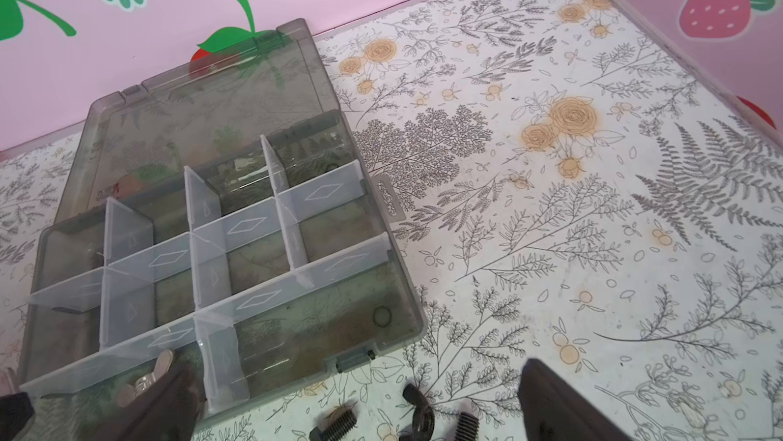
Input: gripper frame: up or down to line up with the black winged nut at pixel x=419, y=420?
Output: down
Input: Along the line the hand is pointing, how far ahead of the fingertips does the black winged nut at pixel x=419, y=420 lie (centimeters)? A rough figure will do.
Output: 7
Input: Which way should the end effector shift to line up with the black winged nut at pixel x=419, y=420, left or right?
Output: right
